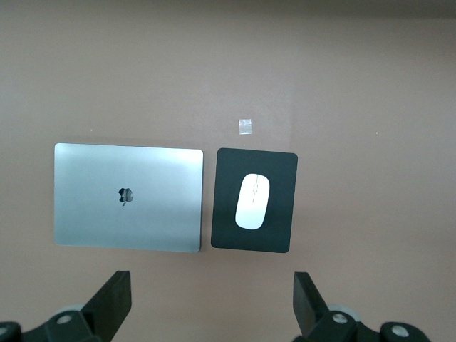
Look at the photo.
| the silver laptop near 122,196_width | 21 centimeters. |
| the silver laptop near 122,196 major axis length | 31 centimeters. |
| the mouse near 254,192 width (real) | 6 centimeters. |
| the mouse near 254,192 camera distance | 56 centimeters. |
